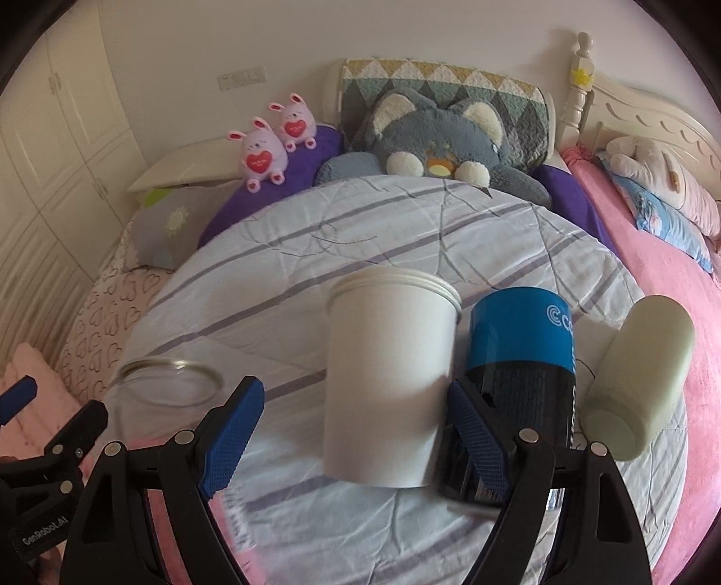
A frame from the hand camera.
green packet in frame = False.
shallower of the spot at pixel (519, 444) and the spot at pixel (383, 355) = The spot at pixel (519, 444).
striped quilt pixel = (278, 251)
